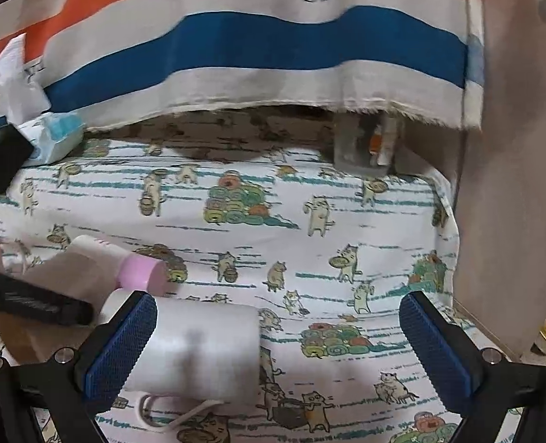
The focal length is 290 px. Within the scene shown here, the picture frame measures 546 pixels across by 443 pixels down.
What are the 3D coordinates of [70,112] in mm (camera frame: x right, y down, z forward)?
(-322, -168, 357)

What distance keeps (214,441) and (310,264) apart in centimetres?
25.6

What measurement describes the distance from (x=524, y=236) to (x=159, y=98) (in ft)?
1.526

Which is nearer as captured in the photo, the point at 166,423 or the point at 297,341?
the point at 166,423

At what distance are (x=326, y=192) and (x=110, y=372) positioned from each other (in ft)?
1.005

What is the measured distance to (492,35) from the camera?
0.238 meters

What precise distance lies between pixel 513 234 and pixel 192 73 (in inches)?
15.81

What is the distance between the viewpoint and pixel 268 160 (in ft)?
1.278

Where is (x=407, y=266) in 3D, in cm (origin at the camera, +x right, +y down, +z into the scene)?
(19.6, 6.8, 39.2)

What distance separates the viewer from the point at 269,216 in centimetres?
34.3

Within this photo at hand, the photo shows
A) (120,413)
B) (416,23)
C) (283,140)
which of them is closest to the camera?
(120,413)

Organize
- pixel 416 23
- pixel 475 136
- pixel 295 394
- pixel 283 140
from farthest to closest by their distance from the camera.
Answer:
pixel 283 140 > pixel 475 136 > pixel 416 23 > pixel 295 394

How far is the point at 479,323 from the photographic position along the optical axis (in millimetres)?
292

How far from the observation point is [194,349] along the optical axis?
169 millimetres

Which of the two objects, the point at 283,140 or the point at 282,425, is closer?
the point at 282,425

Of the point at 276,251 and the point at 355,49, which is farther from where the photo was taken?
the point at 276,251

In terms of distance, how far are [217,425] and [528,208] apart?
367 mm

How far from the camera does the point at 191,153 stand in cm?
39.8

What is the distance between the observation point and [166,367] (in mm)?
163

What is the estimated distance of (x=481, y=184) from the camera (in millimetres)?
310

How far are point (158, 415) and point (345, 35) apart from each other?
1.306 ft

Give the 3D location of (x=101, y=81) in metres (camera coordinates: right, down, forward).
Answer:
(-0.246, -0.195, 0.329)

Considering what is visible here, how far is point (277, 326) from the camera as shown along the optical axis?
306 millimetres
